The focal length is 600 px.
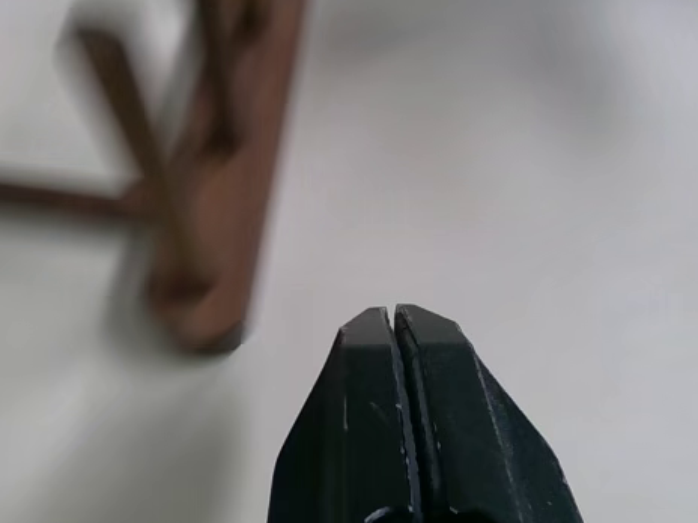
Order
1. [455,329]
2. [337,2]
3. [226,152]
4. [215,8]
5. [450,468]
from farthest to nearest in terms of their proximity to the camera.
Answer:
[337,2] → [226,152] → [215,8] → [455,329] → [450,468]

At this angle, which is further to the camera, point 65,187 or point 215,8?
point 65,187

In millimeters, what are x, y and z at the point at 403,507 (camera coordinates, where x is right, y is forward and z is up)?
(5, 57, -24)

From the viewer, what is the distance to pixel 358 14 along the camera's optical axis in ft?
0.61

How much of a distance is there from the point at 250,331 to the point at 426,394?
77mm

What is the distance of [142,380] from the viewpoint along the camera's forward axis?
131 millimetres

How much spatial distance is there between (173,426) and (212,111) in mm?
74

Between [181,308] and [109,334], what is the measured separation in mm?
21

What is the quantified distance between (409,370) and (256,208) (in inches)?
3.28

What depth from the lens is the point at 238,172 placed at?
0.15 m

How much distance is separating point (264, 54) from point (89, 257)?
0.07 meters

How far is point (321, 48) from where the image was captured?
0.18m

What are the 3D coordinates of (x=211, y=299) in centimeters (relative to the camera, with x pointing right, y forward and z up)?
(-3.1, 13.1, -0.9)

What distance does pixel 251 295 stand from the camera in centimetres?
14.2

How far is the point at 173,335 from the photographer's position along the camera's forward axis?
0.432 ft

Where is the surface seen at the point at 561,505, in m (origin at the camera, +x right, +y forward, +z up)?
(0.022, 0.061, -0.026)

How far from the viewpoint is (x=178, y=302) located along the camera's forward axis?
0.13 metres

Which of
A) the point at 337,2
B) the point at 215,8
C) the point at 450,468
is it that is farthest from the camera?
the point at 337,2

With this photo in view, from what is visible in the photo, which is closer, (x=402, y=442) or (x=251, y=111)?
(x=402, y=442)

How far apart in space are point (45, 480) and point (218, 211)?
0.07 metres

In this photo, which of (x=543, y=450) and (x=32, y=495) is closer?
(x=543, y=450)

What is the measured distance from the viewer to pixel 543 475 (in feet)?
0.21

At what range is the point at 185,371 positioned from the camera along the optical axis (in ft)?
0.44
